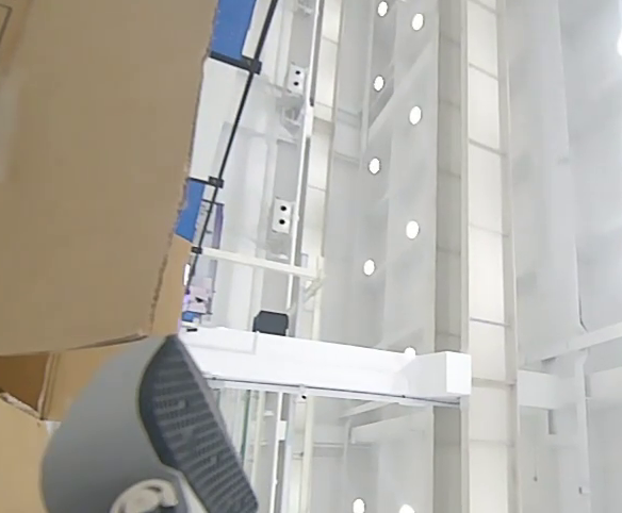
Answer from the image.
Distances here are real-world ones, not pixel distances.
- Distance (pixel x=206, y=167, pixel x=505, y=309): 9.6 feet.
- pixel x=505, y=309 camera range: 15.8 feet.
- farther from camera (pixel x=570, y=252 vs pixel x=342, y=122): Pixel x=342, y=122.
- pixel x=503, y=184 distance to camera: 16.8 feet.
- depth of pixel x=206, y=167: 14.1 feet.
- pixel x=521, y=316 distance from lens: 15.7 feet.
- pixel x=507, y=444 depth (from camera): 14.8 feet.
